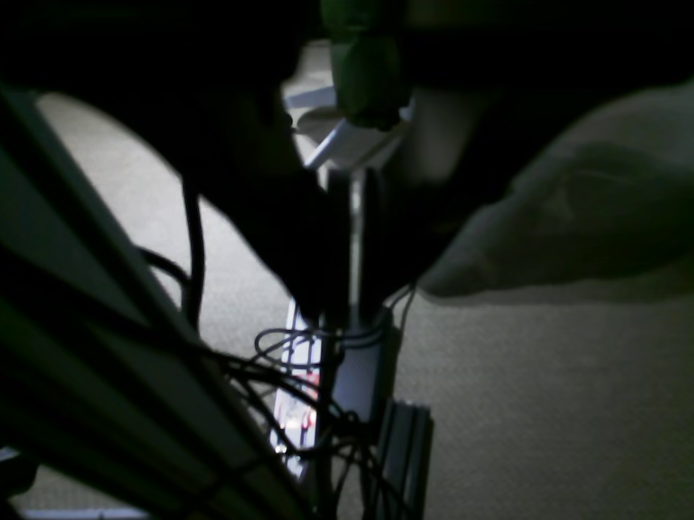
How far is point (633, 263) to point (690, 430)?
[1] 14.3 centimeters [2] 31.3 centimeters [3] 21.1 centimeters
2
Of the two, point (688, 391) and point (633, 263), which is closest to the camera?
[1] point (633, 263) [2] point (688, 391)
2
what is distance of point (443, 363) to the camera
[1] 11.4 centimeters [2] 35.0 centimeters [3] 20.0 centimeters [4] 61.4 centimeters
4
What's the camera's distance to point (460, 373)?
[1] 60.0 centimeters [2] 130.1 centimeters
1
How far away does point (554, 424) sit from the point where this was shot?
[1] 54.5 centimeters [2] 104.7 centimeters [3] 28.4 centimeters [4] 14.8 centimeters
1
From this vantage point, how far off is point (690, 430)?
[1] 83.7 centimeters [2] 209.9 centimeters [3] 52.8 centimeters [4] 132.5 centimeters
3
